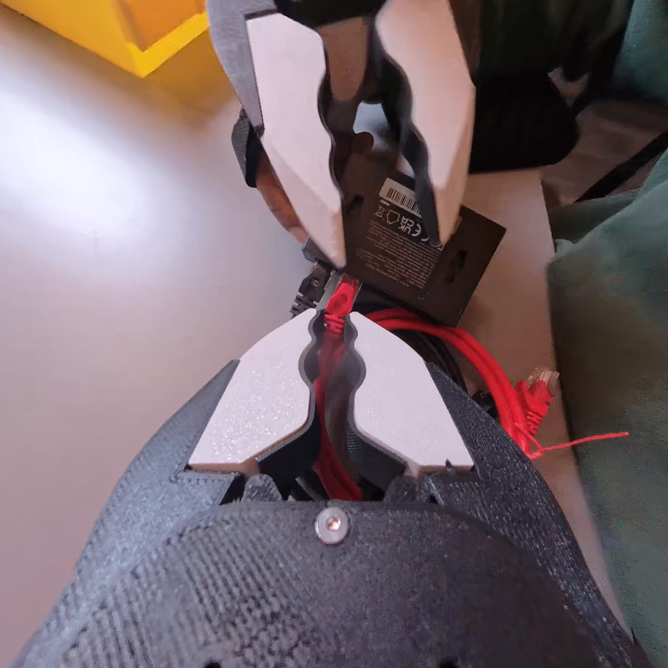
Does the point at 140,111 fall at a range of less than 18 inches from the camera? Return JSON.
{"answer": true}
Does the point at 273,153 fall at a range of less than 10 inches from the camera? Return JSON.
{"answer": true}
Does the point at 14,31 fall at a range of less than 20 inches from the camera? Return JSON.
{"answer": true}
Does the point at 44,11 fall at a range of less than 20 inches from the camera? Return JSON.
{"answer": true}
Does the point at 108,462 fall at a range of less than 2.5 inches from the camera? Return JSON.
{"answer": false}
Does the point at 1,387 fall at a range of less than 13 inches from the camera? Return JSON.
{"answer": true}
